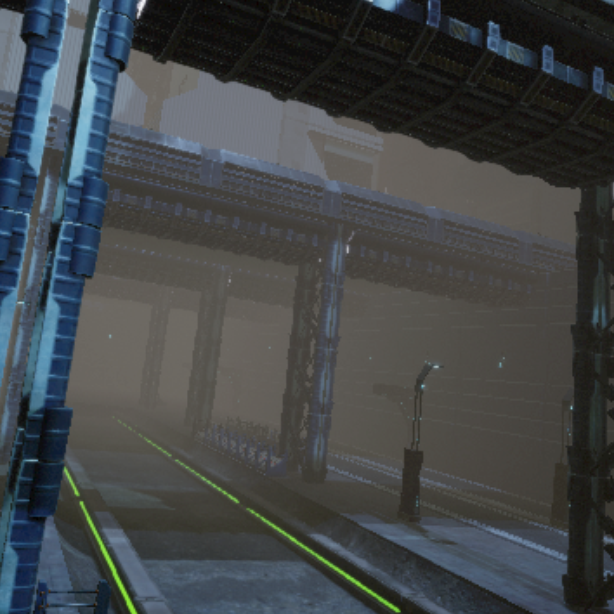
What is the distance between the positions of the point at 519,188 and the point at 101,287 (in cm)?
3936

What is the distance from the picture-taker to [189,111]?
164ft

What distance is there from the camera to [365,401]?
146ft

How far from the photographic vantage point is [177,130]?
161 ft

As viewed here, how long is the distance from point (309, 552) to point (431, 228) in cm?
1700

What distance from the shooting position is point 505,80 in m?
11.3

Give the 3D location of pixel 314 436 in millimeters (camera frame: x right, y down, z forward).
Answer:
(122, 5766, 25575)

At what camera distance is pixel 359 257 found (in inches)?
1078

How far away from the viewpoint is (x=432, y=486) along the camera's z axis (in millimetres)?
30489

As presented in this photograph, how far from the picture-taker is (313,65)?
10.2 m

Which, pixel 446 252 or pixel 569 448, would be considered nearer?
pixel 569 448

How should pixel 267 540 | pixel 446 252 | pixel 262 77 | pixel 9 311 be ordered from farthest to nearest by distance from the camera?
pixel 446 252 > pixel 267 540 > pixel 262 77 > pixel 9 311

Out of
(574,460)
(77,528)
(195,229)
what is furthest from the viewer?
(195,229)

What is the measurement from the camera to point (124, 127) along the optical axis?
21.8 m

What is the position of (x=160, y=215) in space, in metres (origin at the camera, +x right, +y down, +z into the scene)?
(-6.32, -3.89, 22.77)

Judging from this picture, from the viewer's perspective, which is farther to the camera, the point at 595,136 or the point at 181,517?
the point at 181,517

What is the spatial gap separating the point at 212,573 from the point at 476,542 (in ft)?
29.8

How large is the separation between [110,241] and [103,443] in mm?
13200

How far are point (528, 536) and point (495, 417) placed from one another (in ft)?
41.5

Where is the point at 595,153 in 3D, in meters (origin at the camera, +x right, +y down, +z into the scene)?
(6.04, -3.35, 13.21)

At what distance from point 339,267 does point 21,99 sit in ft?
68.5

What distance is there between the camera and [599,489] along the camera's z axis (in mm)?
15234

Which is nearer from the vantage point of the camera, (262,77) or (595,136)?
(262,77)
